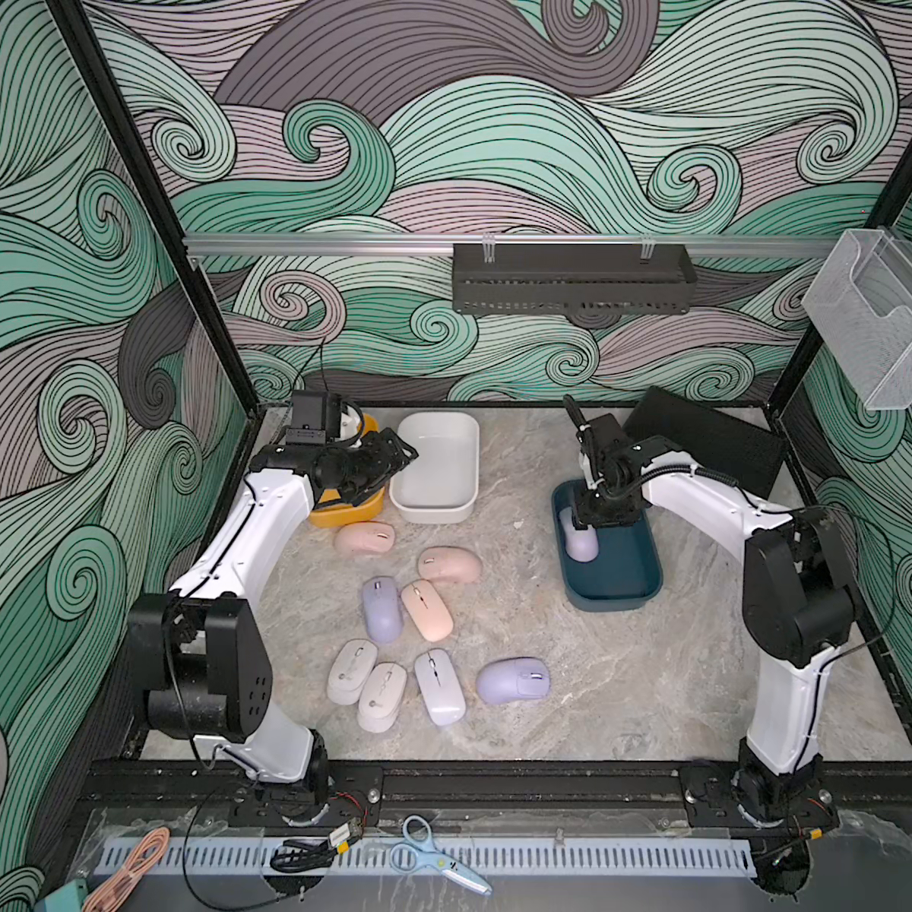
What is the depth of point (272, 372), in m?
1.217
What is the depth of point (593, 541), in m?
0.988
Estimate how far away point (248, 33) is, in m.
0.763
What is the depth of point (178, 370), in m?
1.007
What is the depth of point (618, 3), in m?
0.730
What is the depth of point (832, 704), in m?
0.829
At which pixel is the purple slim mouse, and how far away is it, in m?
(383, 609), 0.906 m
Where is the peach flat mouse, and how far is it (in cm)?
(420, 601), 91.6 cm
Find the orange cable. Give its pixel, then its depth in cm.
(147, 850), 70.9 cm
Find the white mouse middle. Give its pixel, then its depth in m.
(381, 703), 0.810 m
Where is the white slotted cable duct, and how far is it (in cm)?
(232, 856), 71.2 cm
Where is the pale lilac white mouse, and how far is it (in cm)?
(437, 677), 83.3 cm
